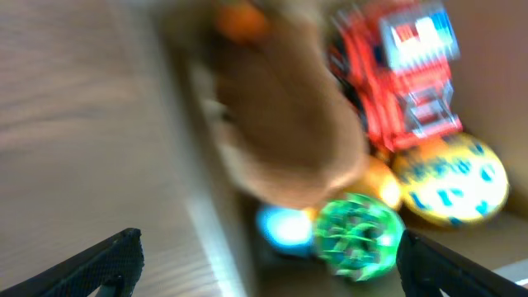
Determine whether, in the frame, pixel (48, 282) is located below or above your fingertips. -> Pixel (48, 282) appears below the fingertips in the frame.
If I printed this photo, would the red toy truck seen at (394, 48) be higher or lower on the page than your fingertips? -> In the photo, the red toy truck seen at (394, 48) appears higher than the fingertips.
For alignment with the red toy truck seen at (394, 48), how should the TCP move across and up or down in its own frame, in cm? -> It's 8.1 centimeters to the right and 5.6 centimeters up in the gripper's frame.
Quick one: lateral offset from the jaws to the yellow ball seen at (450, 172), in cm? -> Looks like 12.0 centimeters to the right.
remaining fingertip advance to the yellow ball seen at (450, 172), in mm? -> Close to 78 millimeters.
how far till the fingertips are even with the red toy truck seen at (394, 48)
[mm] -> Estimated 107 millimeters.
